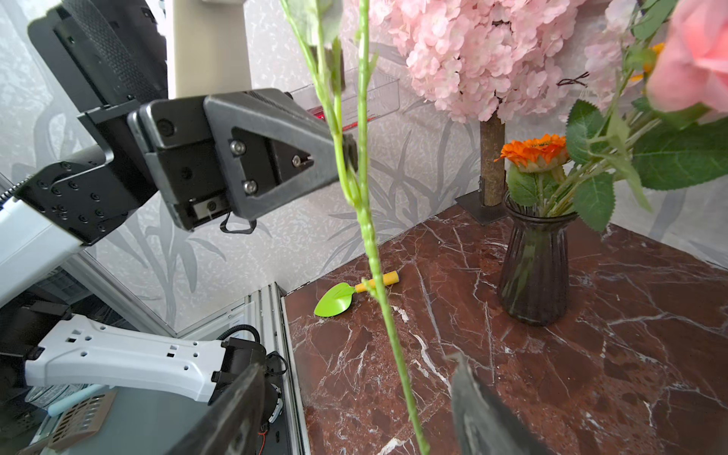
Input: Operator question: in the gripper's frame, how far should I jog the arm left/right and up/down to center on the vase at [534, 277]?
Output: right: 26.6 cm and down: 14.3 cm
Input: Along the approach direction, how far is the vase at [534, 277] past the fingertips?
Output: 25.2 cm
